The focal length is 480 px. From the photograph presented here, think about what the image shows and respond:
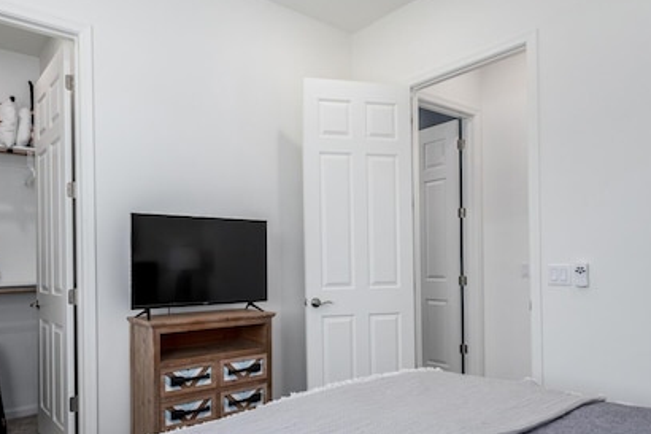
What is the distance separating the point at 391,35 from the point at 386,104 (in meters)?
0.61

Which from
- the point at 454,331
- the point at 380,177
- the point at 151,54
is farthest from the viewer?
the point at 454,331

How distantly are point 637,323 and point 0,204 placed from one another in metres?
4.04

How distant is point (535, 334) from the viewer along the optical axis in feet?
8.95

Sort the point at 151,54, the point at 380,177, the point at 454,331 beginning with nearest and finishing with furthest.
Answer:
the point at 151,54, the point at 380,177, the point at 454,331

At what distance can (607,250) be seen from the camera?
8.25 feet

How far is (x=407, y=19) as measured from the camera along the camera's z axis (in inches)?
140

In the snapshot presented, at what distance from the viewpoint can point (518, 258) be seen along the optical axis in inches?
158

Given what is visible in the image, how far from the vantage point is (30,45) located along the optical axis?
3471mm

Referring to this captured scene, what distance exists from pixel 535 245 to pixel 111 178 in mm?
2319

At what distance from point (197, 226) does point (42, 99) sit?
1421mm

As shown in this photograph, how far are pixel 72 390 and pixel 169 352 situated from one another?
0.54m

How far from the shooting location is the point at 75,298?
2.38m

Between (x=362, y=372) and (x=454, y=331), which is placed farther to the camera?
(x=454, y=331)

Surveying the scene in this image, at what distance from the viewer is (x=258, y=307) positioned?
296cm

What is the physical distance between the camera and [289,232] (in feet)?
11.0

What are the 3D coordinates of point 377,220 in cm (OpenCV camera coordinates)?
(32, 3, 323)

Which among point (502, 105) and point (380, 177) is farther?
point (502, 105)

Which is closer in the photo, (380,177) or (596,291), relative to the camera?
(596,291)

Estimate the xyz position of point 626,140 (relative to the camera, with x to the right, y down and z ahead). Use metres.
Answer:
(1.37, -0.34, 2.51)

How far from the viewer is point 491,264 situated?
13.7 ft

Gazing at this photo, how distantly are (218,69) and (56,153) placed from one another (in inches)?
44.0

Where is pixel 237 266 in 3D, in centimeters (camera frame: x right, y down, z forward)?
(-53, 30, 281)
